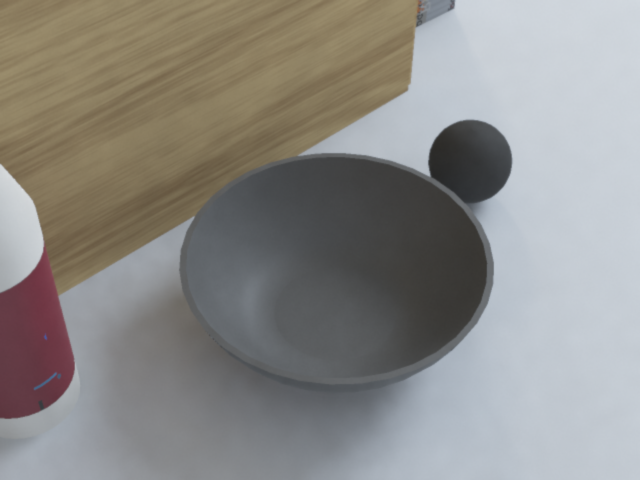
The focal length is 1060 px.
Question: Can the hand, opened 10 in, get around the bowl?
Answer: Yes

